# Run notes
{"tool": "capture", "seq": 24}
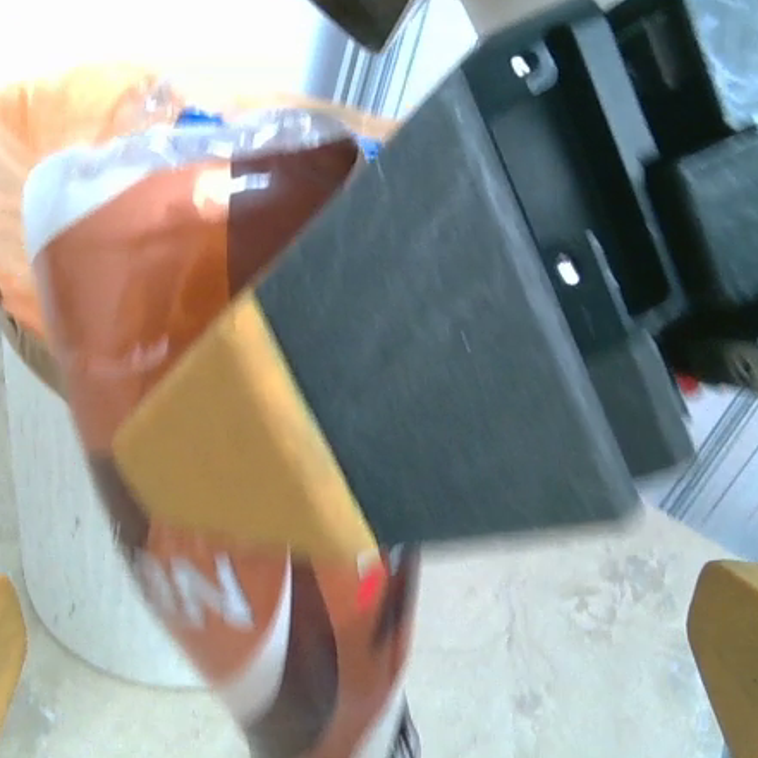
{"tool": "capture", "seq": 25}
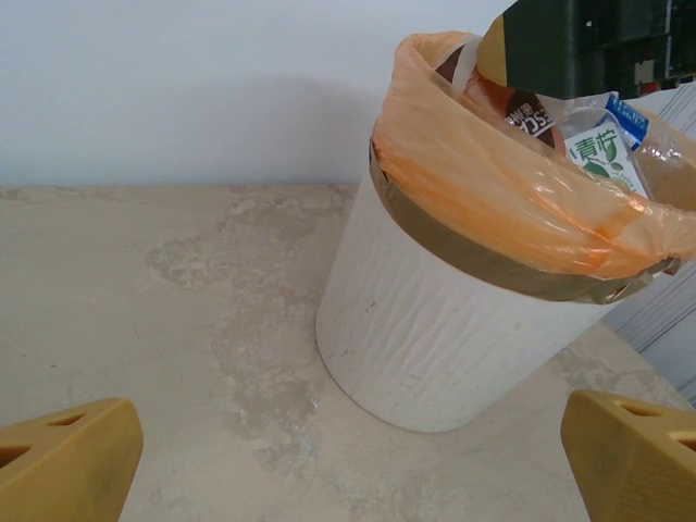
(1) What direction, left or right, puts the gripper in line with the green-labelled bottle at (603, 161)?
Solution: right
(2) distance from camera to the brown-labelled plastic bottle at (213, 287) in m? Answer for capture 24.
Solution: 0.097
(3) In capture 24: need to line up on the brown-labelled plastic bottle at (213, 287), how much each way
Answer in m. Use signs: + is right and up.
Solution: (-0.020, 0.038)
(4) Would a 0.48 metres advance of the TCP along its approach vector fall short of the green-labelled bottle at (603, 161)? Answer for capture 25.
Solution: no
